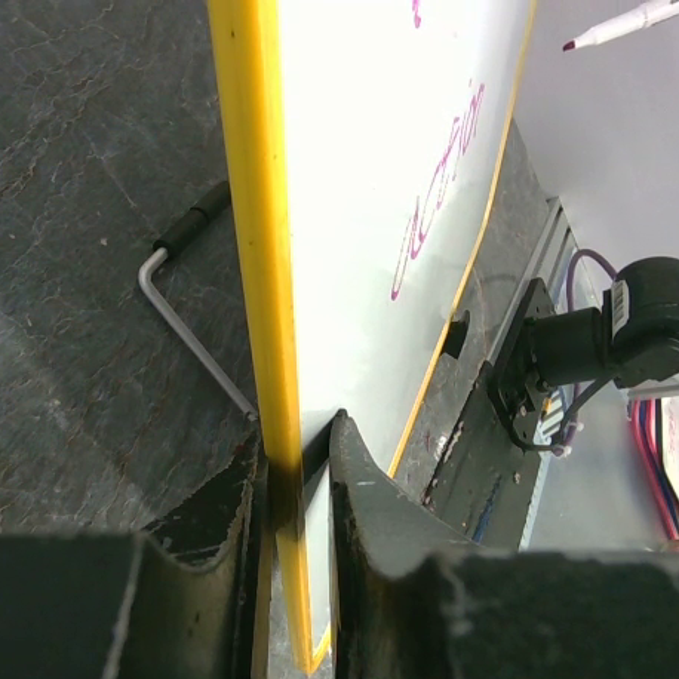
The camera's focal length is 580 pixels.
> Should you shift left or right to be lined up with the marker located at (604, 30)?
Right
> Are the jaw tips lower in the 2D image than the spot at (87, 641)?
No
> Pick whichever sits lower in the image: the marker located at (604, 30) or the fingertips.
The fingertips
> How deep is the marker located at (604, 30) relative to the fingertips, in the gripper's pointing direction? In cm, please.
About 18.7 cm
